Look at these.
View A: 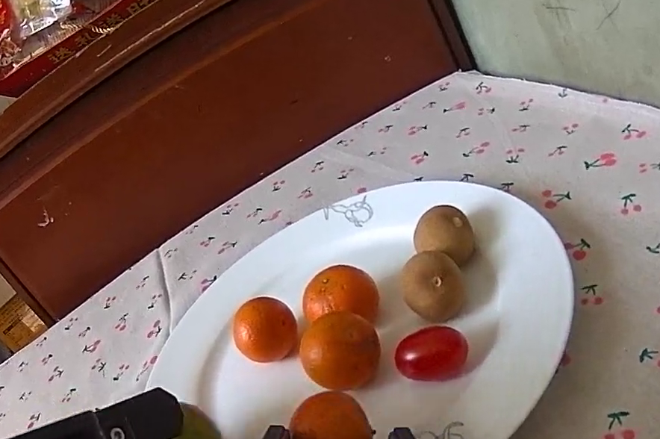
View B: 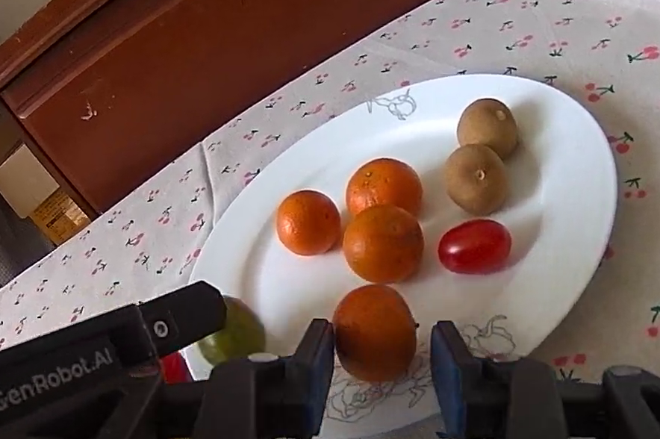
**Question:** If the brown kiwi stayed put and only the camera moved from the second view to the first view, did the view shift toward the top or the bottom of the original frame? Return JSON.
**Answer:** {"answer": "the top"}

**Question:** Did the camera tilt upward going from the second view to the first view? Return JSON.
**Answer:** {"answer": "yes"}

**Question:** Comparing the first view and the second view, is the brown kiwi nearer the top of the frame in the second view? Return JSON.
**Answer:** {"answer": "yes"}

